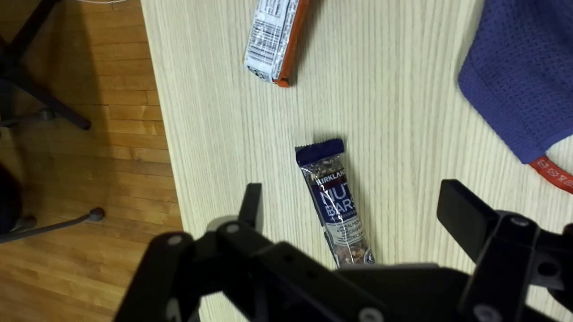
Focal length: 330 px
(1) what is distance of the white label at (272, 40) to the camera
Answer in metres.
Solution: It's 0.28 m away.
(2) How much distance separates the camera from the nut bar at (337, 201)? Answer in metres.
Solution: Close to 0.29 m.
(3) Estimate the camera's range to the point at (20, 143). Answer in metres.
Solution: It's 1.59 m away.
